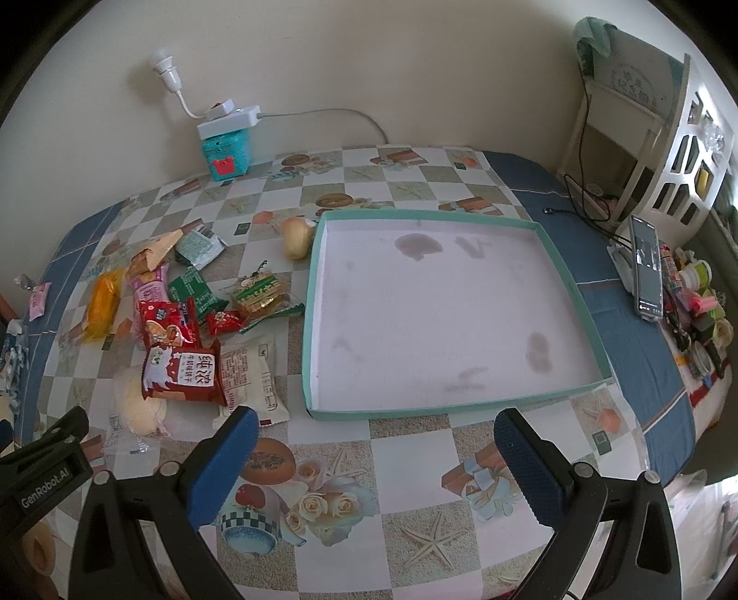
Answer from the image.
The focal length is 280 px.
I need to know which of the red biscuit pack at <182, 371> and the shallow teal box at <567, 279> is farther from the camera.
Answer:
shallow teal box
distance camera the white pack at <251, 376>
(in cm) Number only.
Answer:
21.7
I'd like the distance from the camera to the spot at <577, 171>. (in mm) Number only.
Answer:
504
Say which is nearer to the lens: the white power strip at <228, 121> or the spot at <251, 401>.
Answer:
spot at <251, 401>
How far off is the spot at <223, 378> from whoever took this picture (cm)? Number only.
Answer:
21.7
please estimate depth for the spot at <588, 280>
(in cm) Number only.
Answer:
31.9
